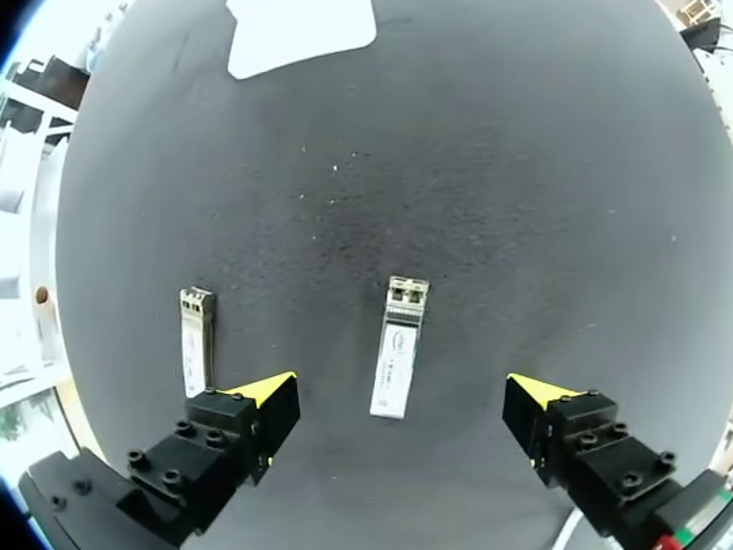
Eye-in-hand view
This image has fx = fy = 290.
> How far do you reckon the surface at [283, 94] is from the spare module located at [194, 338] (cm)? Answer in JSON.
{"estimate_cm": 12.2}
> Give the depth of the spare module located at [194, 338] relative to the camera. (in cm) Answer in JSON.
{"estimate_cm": 11.4}
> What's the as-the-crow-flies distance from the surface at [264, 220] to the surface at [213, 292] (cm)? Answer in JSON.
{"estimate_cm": 4.2}
